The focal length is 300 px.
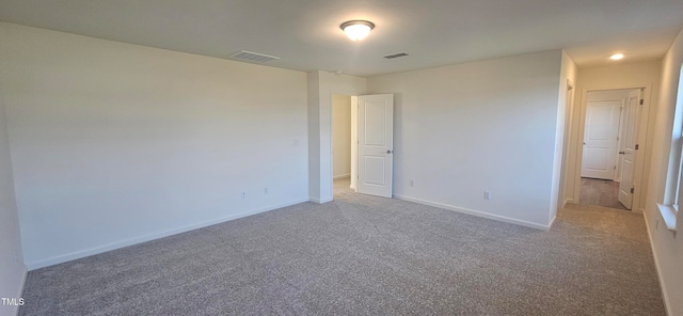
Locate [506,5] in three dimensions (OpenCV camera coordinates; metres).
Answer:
(1.27, -1.17, 2.33)

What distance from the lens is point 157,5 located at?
2348 mm

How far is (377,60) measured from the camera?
14.4 feet

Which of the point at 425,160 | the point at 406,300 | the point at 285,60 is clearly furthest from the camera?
the point at 425,160

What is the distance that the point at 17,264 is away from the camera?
2.59m

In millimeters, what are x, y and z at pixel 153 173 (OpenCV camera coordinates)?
(-2316, 190, 3707)

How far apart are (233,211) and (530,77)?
15.0 ft

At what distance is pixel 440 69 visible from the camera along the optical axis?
4863 millimetres

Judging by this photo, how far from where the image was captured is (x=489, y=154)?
4.49 m

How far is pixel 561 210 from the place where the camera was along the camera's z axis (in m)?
4.84

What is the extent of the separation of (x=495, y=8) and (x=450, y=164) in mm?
2910

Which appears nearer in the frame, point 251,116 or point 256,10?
point 256,10

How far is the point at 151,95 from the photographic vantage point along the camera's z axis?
3611 millimetres

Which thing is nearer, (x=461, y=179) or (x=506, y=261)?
(x=506, y=261)

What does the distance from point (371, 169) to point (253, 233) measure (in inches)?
111

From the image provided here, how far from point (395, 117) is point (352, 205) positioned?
1.81 meters

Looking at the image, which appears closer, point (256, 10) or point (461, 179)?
point (256, 10)

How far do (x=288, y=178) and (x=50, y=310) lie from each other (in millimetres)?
3321

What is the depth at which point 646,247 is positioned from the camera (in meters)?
3.43

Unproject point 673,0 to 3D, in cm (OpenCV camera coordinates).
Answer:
(243, -115, 221)

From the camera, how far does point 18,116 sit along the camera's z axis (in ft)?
9.32

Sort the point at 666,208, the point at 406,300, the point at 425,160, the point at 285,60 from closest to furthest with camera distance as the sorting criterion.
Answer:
1. the point at 406,300
2. the point at 666,208
3. the point at 285,60
4. the point at 425,160

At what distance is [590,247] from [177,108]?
522 cm
